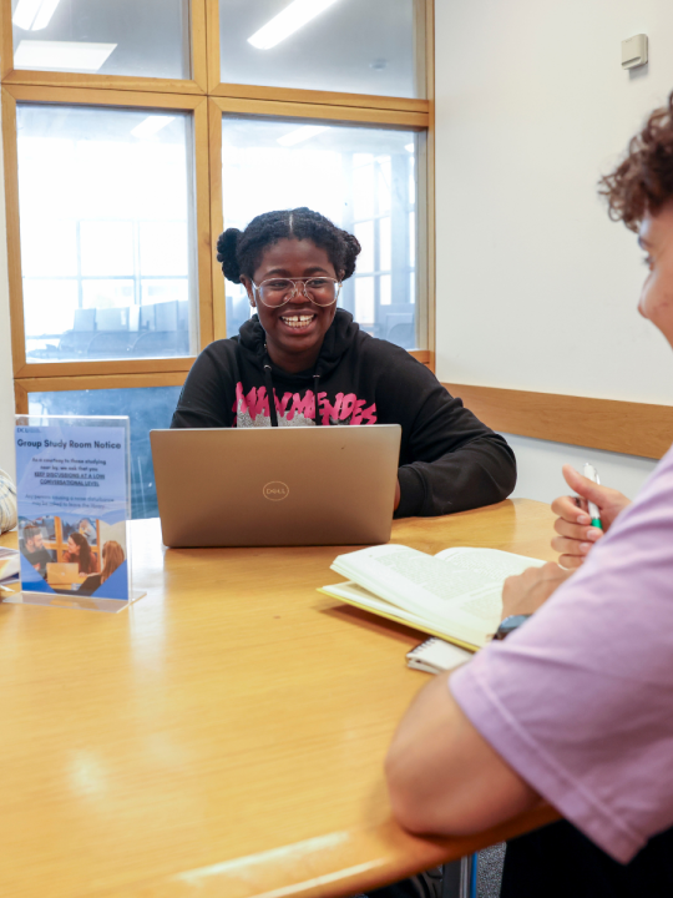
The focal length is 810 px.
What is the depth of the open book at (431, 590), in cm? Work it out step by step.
Edge pixels: (336, 558), (500, 620)
Real span ≈ 23.7 cm
Span in pixels = √((500 - 336)² + (620 - 558)²) = 175 px
Distance from the camera = focal length · real span / span in pixels = 810 · 23.7 / 175 = 109.7 cm
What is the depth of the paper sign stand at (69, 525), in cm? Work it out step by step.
Edge pixels: (69, 416), (80, 608)
Real span ≈ 27.8 cm
Span in pixels = √((80 - 69)² + (608 - 416)²) = 192 px
Distance from the camera = focal length · real span / span in pixels = 810 · 27.8 / 192 = 117.3 cm
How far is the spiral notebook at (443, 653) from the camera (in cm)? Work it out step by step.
Edge pixels: (406, 658), (472, 654)
Real span ≈ 7.6 cm
Span in pixels = √((472 - 406)² + (658 - 654)²) = 66 px
Distance from the camera = focal length · real span / span in pixels = 810 · 7.6 / 66 = 93.3 cm
